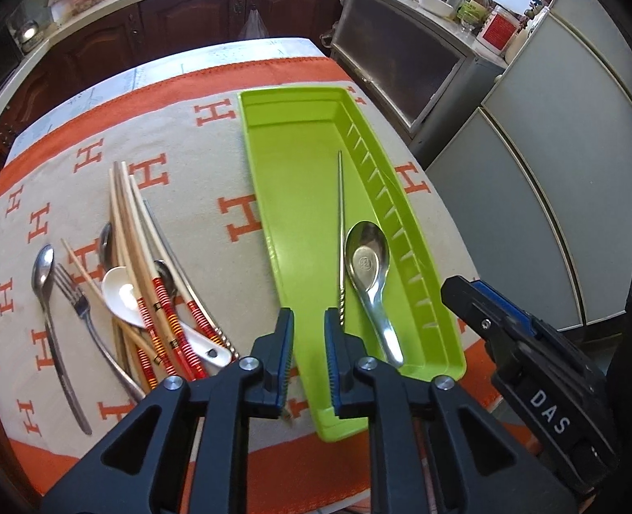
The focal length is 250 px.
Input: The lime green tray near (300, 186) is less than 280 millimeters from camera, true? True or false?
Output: true
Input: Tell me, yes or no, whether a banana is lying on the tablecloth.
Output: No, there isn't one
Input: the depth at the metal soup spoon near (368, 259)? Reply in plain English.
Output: I'd say 205 millimeters.
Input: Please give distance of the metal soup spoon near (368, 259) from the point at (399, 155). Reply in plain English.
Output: About 147 millimeters, straight-line.
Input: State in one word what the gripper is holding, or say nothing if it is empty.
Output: Nothing
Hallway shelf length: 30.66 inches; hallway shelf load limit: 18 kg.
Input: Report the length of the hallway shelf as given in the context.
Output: 30.66 inches
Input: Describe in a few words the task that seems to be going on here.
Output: Sorting utensils into a tray
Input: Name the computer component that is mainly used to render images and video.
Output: The graphics card (GPU)
